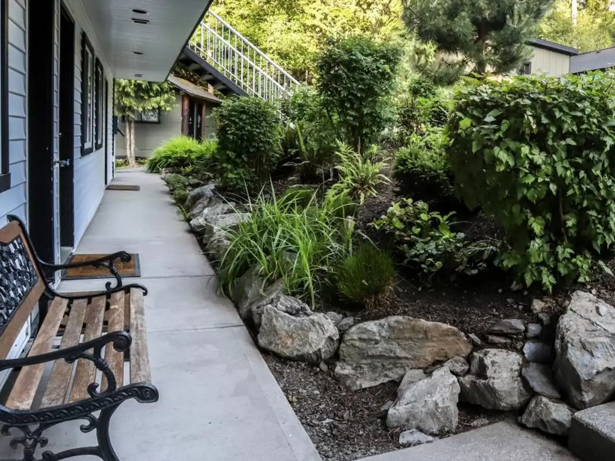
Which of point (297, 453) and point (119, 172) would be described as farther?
point (119, 172)

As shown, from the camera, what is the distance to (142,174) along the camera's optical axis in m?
14.0

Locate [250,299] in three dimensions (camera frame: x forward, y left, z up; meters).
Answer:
(3.88, 0.36, -0.46)

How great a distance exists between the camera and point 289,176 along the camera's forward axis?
7.30m

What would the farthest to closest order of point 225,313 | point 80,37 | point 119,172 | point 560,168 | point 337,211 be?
point 119,172, point 80,37, point 337,211, point 225,313, point 560,168

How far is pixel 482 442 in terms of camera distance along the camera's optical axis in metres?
2.42

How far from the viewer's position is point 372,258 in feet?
11.6

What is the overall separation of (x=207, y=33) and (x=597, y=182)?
10.7m

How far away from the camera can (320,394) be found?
3015 mm

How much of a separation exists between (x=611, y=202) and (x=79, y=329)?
9.14 ft

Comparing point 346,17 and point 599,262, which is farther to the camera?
point 346,17

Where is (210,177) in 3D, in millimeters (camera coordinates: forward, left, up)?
(9385, 1569, 932)

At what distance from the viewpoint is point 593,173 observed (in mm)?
2732

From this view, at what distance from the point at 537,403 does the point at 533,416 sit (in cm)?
6

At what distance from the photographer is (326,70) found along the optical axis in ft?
19.2

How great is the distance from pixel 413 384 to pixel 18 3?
2933 mm

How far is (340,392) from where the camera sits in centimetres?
303

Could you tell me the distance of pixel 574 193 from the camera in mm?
2756

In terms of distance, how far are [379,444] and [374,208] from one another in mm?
2636

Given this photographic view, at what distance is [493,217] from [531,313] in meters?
0.62

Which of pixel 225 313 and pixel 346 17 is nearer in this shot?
pixel 225 313

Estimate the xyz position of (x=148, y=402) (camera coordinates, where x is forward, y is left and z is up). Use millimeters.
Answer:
(2120, 552, -611)

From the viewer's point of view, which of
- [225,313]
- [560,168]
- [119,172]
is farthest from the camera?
[119,172]
